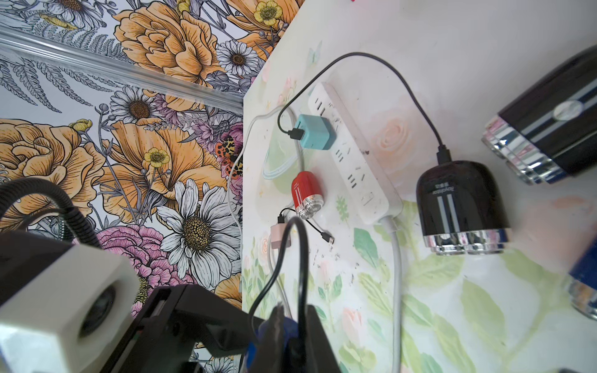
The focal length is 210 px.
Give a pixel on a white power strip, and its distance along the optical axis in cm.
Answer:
(352,158), 26.1 cm

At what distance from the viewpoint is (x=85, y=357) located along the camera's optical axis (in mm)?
76

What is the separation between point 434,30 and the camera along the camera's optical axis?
208 millimetres

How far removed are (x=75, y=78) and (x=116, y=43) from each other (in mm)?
163

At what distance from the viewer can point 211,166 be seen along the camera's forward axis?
727 millimetres

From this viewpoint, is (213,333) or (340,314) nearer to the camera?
(213,333)

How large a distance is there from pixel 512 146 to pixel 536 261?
0.079 m

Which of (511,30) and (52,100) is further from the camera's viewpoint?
(52,100)

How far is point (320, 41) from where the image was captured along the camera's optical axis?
367 mm

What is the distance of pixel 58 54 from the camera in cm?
55.5

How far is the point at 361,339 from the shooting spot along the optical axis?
267 millimetres

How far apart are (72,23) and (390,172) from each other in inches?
30.38

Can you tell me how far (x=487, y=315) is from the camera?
166 millimetres

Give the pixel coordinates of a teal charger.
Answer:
(314, 132)

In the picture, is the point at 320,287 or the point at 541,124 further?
the point at 320,287

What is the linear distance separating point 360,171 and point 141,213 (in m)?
0.649

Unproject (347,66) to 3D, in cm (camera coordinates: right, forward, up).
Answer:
(8.0, 30.7, 17.7)

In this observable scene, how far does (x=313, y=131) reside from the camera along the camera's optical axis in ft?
0.880

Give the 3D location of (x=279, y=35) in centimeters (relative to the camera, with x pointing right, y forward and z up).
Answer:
(-3.4, 53.1, 37.8)

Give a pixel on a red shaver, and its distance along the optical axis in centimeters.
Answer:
(305, 194), 33.2 centimeters
